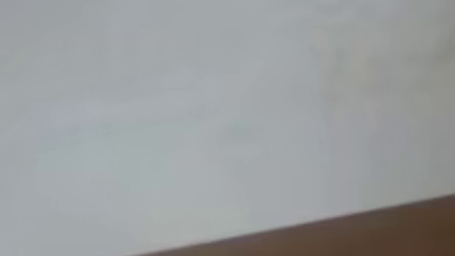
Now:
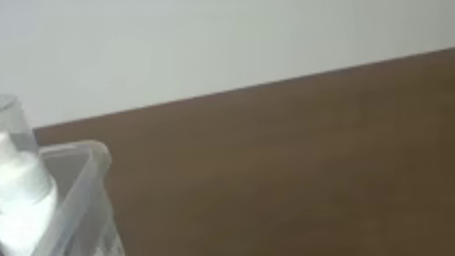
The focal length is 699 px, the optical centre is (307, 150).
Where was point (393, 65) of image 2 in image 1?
[406, 210]
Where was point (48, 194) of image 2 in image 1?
out of view
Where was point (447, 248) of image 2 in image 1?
out of view
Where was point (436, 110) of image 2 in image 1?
out of view
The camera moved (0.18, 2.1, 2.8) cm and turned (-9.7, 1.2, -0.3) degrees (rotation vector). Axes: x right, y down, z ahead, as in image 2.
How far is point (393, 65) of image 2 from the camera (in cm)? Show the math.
Same point in image 1: (406, 210)
Lens distortion: small
With the camera's turn undone = (406, 210) rotated by (9.7, -1.2, 0.3) degrees = (391, 92)
Shift in y = 92 - 65 = 27 px
Pixels from centre = 92 - 150 = -58 px
Depth = (focal length · move down - pixels from centre · move ahead) / shift = (699 · 2.1 - (-58) · 2.8) / 27 = (1467.9 - (-162.4)) / 27 = 1630.3 / 27 = 60.4 cm
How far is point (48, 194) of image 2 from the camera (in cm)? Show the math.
Same point in image 1: out of view, so can't triangulate
Depth by eye ≈ 31.8 cm
